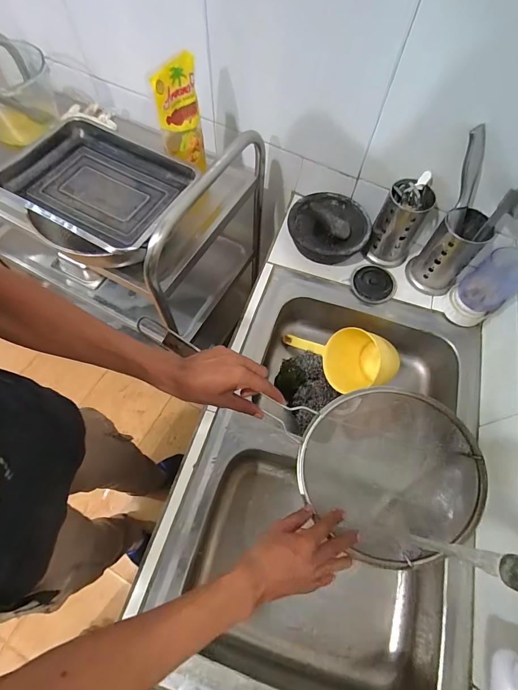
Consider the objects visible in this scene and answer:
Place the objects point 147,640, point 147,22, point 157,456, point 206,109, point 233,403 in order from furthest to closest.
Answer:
point 157,456
point 206,109
point 147,22
point 233,403
point 147,640

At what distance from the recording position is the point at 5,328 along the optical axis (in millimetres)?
363

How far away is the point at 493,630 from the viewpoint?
47.7cm

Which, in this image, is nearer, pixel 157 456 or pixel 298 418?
pixel 298 418

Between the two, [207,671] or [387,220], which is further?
[387,220]

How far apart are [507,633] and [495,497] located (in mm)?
173

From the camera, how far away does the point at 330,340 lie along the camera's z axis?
786 millimetres

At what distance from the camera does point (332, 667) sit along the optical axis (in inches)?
23.03

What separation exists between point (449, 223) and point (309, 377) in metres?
0.426

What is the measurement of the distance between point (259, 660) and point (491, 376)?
69.4 centimetres

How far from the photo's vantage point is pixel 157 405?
1.319 metres

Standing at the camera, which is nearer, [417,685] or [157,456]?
[417,685]

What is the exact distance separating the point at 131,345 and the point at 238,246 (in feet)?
2.564

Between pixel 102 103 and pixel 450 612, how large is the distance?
1456 mm

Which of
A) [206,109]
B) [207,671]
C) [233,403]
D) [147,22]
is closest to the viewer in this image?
[233,403]

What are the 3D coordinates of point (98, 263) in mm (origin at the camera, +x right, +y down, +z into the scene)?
(-327, -167, 685)

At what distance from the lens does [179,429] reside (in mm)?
1288

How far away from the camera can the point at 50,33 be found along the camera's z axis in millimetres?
920

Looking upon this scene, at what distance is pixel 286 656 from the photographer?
586 millimetres

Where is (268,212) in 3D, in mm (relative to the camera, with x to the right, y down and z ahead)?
(28, -394, 1003)

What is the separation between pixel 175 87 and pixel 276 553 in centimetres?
78.8

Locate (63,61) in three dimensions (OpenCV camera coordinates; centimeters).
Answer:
(-55.7, -81.0, 96.1)

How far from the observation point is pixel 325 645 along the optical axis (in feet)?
1.988
